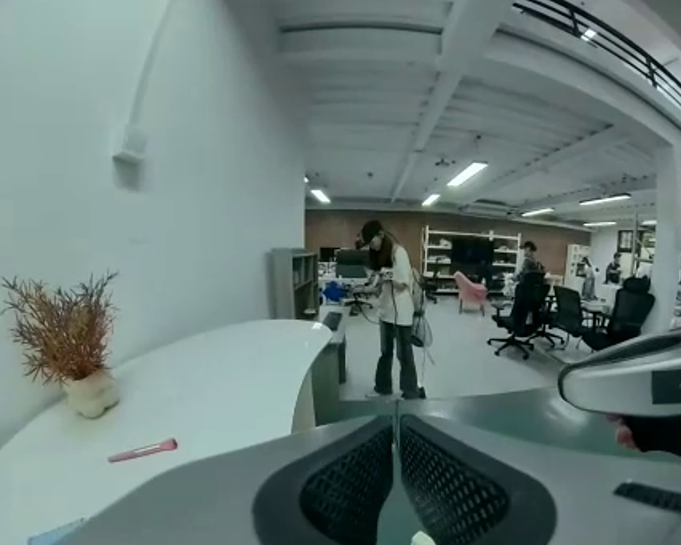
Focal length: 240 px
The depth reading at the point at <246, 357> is 65cm.
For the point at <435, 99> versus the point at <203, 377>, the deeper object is the point at <435, 99>.
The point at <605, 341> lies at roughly 163cm from the camera.
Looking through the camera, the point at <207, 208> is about 99cm away.
